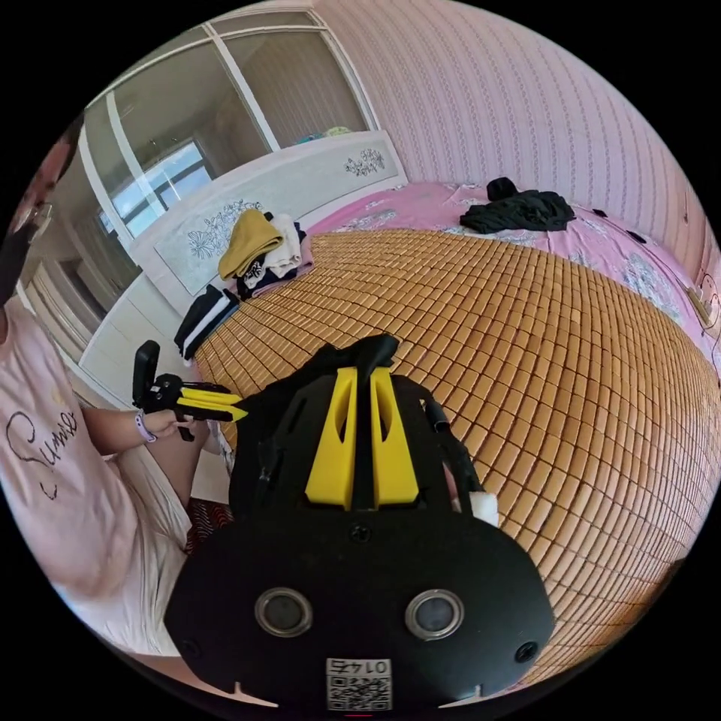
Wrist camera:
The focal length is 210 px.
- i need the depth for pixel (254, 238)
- Looks like 0.523 m.
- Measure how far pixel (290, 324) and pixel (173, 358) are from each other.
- I'd say 0.919 m.
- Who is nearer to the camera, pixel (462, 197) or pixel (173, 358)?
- It looks like pixel (462, 197) is nearer.
